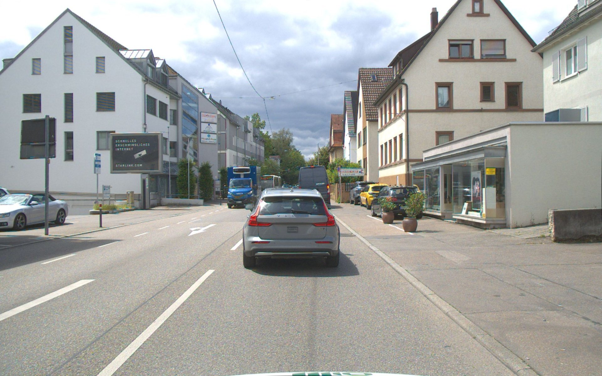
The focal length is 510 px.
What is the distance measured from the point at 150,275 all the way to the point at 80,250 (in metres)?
5.12

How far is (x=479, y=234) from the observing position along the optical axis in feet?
47.7

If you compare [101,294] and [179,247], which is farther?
[179,247]

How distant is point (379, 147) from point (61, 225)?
25420 mm

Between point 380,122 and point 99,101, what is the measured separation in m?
24.5

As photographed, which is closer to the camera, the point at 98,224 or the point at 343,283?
the point at 343,283

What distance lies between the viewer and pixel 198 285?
801cm

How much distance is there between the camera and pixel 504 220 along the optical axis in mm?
15910

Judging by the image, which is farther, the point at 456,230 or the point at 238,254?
the point at 456,230

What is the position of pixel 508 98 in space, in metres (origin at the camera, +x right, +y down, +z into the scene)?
(13.27, -5.40, 33.16)

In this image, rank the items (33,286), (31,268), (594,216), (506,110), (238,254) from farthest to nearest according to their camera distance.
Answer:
1. (506,110)
2. (594,216)
3. (238,254)
4. (31,268)
5. (33,286)

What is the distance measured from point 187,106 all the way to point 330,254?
158 feet

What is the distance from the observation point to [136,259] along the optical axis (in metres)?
10.9

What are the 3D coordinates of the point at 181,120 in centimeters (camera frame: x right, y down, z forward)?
(-1322, -653, 5355)

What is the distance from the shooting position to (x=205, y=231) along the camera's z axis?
703 inches

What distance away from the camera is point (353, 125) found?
63421 mm

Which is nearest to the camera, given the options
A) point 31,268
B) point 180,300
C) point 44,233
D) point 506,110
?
point 180,300

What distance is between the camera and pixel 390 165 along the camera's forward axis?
36.0 metres

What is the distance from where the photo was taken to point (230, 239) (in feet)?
48.9

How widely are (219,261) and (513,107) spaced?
26.0m

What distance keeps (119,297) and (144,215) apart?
78.7ft

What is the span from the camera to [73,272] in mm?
9356

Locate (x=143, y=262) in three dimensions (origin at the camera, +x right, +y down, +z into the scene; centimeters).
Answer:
(-334, 152, 1039)
